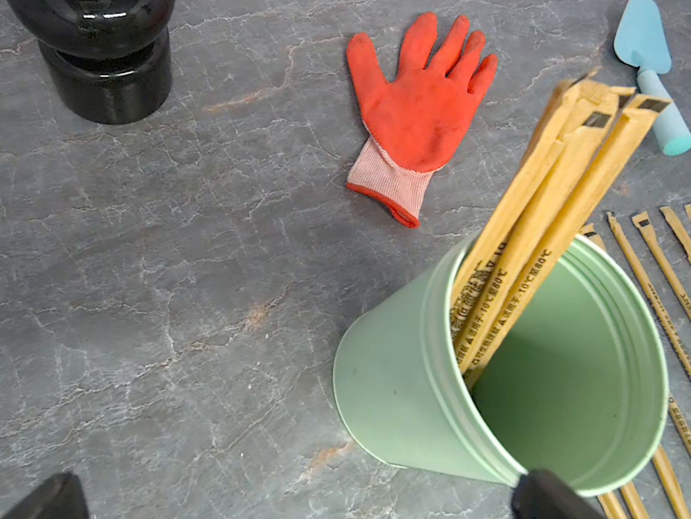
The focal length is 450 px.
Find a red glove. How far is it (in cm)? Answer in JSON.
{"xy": [420, 109], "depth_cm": 40.3}
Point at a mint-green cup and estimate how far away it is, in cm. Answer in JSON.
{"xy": [561, 409], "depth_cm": 23.5}
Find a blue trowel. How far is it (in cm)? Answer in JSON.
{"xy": [641, 48], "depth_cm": 50.1}
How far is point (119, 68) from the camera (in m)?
0.306
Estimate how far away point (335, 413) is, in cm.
30.9
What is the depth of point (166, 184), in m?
0.344
